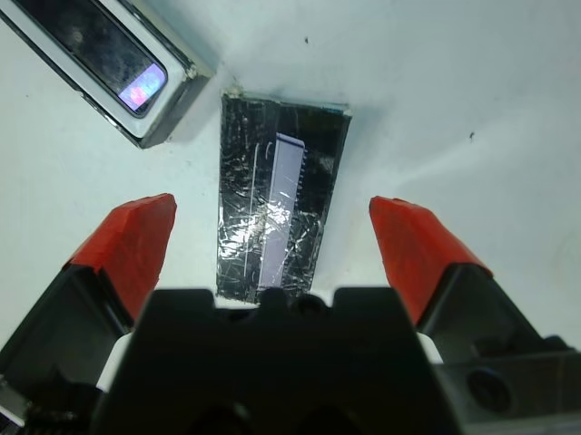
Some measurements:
From where the picture was taken, the lid at (280, 208) is about 13.4 cm away.
The offset in depth of the point at (43, 245) relative to the point at (512, 126) is 10.2 cm.
The point at (122, 238) and the point at (557, 157) differ in depth, and the closer of them is the point at (122, 238).
Taking depth into account, the point at (287, 39) and the lid at (280, 208) are 7.6 cm apart.
